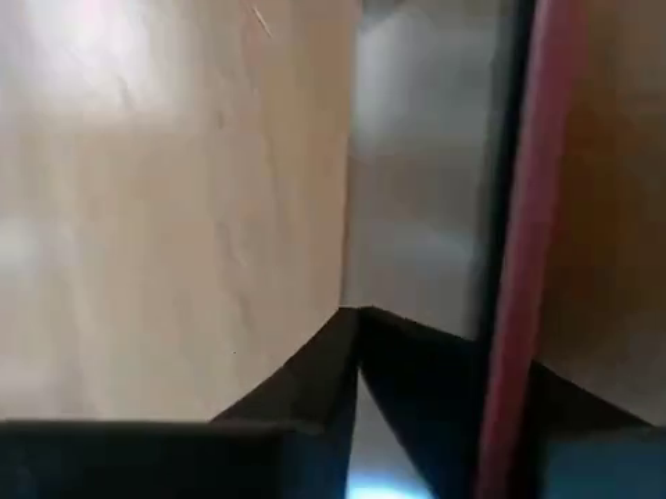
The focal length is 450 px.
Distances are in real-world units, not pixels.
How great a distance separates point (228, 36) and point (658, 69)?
10.7 centimetres

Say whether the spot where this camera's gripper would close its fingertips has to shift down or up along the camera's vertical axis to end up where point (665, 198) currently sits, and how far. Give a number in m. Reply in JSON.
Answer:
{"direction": "up", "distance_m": 0.030}

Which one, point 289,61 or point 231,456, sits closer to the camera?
point 231,456

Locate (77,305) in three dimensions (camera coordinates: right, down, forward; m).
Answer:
(-0.106, 0.023, 0.191)

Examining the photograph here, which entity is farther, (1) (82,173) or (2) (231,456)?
(1) (82,173)

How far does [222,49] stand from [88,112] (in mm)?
73

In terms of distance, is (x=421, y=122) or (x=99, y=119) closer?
(x=421, y=122)

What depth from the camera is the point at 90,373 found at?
0.193 metres

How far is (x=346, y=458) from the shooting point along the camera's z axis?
0.082 meters

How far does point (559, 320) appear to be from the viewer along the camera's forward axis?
0.307ft

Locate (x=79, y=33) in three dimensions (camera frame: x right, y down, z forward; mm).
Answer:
(-93, -79, 168)

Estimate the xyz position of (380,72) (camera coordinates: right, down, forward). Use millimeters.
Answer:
(12, -43, 108)

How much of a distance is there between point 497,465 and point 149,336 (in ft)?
0.473

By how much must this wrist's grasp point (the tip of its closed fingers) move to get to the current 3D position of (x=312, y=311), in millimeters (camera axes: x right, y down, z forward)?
(-21, -2, 21)

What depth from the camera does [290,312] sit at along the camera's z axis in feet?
0.439

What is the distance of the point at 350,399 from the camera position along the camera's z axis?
8.4cm

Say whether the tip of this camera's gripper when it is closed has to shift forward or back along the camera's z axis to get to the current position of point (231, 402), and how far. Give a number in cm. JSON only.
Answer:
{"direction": "forward", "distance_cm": 4.3}

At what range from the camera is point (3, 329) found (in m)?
0.225

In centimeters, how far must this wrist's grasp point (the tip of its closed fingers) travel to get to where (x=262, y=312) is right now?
4.7

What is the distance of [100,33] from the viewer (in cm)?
16.3

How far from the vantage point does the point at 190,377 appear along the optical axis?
0.522ft

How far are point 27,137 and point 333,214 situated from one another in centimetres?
15.0

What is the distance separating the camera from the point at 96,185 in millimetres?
177

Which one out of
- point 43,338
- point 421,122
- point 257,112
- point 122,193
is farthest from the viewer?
point 43,338

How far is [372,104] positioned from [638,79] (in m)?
0.056

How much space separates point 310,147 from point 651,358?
0.304 ft

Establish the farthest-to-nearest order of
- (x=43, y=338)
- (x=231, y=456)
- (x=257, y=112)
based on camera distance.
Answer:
(x=43, y=338)
(x=257, y=112)
(x=231, y=456)
